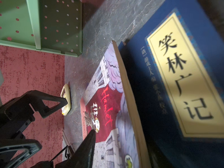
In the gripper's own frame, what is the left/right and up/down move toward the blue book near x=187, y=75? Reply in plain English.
The horizontal and vertical correction to target the blue book near x=187, y=75 is 0.055 m right and 0.060 m up.

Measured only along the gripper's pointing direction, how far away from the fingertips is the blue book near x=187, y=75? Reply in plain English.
Measured along the approach axis, the fingertips are short of the blue book near x=187, y=75 by 0.006 m.

